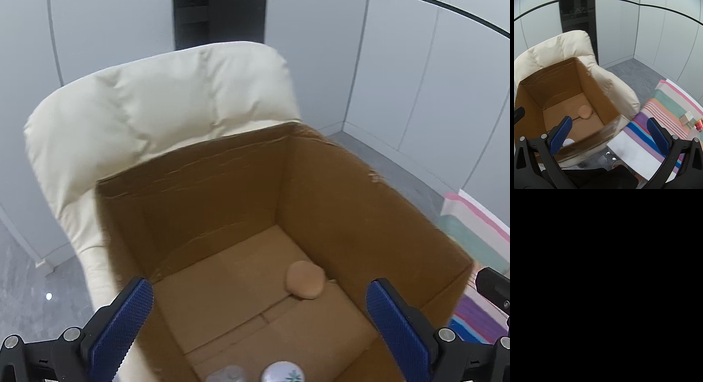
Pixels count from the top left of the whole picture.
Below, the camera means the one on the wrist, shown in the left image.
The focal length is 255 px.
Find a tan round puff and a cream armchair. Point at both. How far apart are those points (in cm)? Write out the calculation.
Tan round puff: pixel (304, 280), depth ≈ 38.3 cm
Cream armchair: pixel (145, 122), depth ≈ 37.7 cm
Gap across the image ≈ 36.5 cm
Depth gap = 38.3 - 37.7 = 0.6 cm
Straight-line distance = sqrt(gap across the image^2 + depth gap^2) = sqrt(36.5^2 + 0.6^2) = 36.5 cm
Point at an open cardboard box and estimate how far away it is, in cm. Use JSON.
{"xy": [348, 192], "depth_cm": 31.2}
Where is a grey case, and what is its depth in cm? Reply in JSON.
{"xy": [225, 380], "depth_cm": 27.2}
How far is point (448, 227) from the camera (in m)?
0.449
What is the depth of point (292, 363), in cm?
29.2
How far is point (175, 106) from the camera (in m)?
0.398
